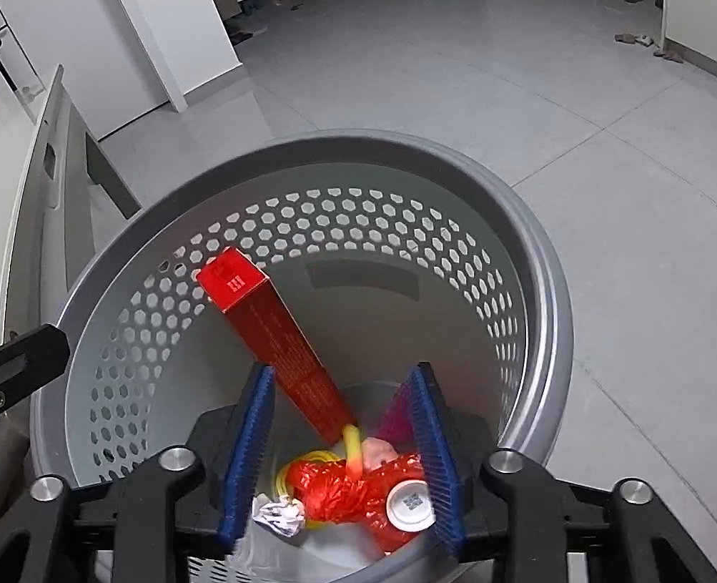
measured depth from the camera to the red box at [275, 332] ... 28.7 cm
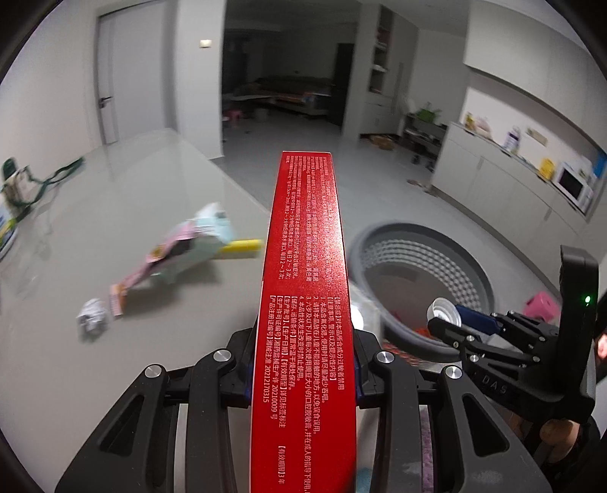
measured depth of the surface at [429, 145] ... 308.2 cm
